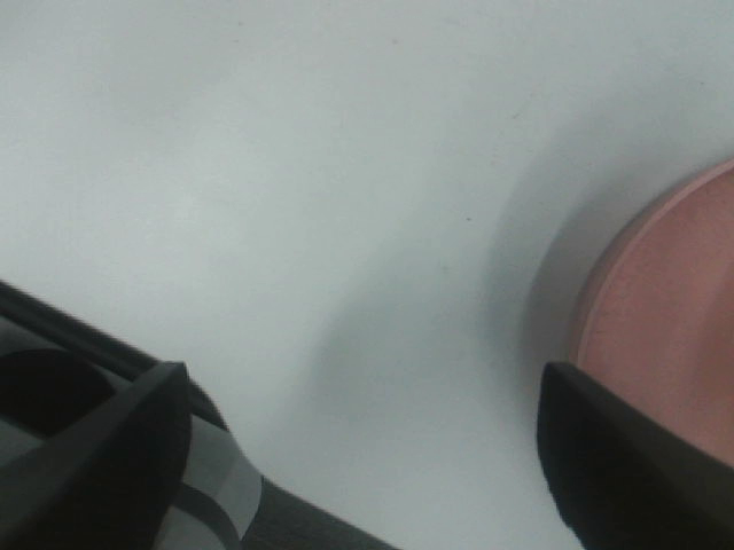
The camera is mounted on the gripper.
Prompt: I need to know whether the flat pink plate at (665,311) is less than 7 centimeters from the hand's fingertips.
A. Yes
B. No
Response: B

